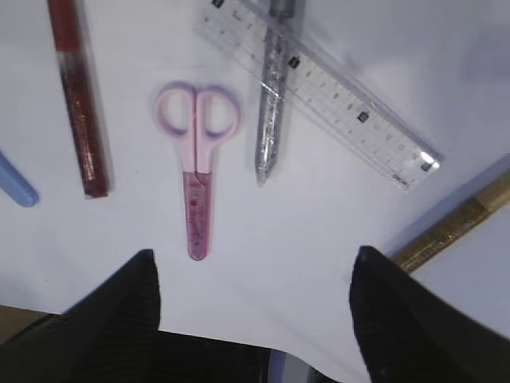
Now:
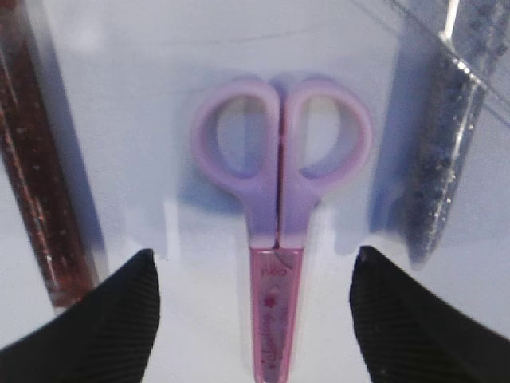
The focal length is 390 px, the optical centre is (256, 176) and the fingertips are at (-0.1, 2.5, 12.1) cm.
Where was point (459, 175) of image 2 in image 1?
[277, 136]
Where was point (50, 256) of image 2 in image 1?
[85, 165]
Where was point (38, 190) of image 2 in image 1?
[83, 132]
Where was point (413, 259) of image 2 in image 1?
[258, 180]
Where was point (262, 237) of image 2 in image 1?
[188, 166]
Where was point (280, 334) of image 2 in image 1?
[200, 223]
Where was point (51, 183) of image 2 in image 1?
[89, 129]
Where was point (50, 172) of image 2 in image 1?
[89, 124]
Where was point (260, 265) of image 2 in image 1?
[187, 181]
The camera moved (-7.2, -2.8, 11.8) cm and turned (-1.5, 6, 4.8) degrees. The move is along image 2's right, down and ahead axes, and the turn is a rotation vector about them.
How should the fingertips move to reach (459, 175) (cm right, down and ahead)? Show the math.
Same point in image 1: (277, 136)
Lens distortion: small
Without the rotation = (277, 136) rotated by (1.5, -6, -4.8) degrees = (232, 126)
Disparity in x = 232 - 459 = -227 px
Pixels from centre = 232 - 256 = -24 px
Depth = (focal length × move right - pixels from centre × move ahead) / disparity = (390 × (-7.2) - (-24) × 11.8) / (-227) = (-2808 - (-283.2)) / (-227) = -2524.8 / (-227) = 11.1 cm
Right of the camera = (x - centre x) × depth / focal length = (459 - 256) × 11.1 / 390 = 5.8 cm
Down from the camera = (y - centre y) × depth / focal length = (175 - 176) × 11.1 / 390 = 0.0 cm
Offset = (right, down, depth) - fingertips = (5.8, 0.0, 11.1) - (-0.1, 2.5, 12.1) = (5.9, -2.5, -1.0) cm
If I closed now, would that point be between the fingertips? no
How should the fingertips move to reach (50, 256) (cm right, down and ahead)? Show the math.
Same point in image 1: (85, 165)
Lens distortion: small
Without the rotation = (85, 165) rotated by (1.5, -6, -4.8) degrees = (33, 171)
Disparity in y = 171 - 256 = -85 px
Pixels from centre = 171 - 176 = -5 px
Depth = (focal length × move down - pixels from centre × move ahead) / disparity = (390 × (-2.8) - (-5) × 11.8) / (-85) = (-1092 - (-59)) / (-85) = -1033 / (-85) = 12.2 cm
Right of the camera = (x - centre x) × depth / focal length = (50 - 256) × 12.2 / 390 = -6.4 cm
Down from the camera = (y - centre y) × depth / focal length = (256 - 176) × 12.2 / 390 = 2.5 cm
Offset = (right, down, depth) - fingertips = (-6.4, 2.5, 12.2) - (-0.1, 2.5, 12.1) = (-6.3, 0.0, 0.1) cm
If I closed now, would that point be between the fingertips? no
